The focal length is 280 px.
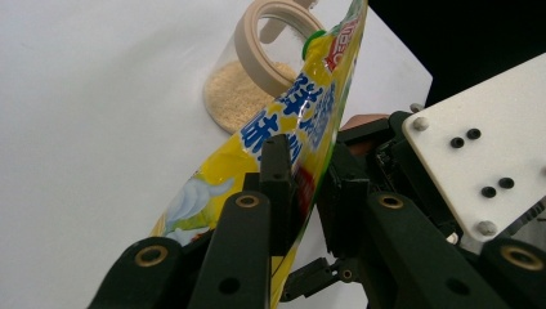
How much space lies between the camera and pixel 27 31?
0.651ft

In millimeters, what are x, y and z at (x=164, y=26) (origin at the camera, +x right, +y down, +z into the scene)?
(-99, -117, 254)

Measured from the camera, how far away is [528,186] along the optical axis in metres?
0.103

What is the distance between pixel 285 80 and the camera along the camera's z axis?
17.9 cm

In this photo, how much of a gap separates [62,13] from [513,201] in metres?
0.302

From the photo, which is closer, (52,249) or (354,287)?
(52,249)

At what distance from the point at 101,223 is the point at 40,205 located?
3.6cm

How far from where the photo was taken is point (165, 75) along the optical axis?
0.787 feet

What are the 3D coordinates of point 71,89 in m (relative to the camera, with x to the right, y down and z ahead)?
(-0.146, -0.047, 0.201)

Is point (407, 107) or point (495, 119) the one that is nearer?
point (495, 119)

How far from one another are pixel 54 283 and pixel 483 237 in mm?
222

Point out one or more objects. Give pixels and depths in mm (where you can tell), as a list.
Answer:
- jar [258, 77]: 183 mm
- pouch [300, 107]

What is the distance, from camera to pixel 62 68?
0.202 metres

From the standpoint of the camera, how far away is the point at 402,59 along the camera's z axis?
1.450 feet

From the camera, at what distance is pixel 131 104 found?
0.219 metres

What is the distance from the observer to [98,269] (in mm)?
176

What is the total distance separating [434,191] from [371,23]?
38.1cm

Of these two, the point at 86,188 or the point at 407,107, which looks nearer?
the point at 86,188
